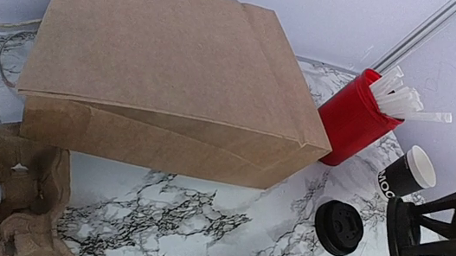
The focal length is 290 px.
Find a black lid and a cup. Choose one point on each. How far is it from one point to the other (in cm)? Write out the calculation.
Black lid: pixel (338, 223), depth ~ 42.1 cm
Cup: pixel (411, 174), depth ~ 48.2 cm
Difference in the image plane ~ 18.2 cm
Depth difference = 48.2 - 42.1 = 6.1 cm
Distance = sqrt(difference in the image plane**2 + depth difference**2) = sqrt(18.2**2 + 6.1**2) = 19.2 cm
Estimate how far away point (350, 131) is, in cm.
43.6
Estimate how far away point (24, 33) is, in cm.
30.4
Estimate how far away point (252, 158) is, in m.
0.311
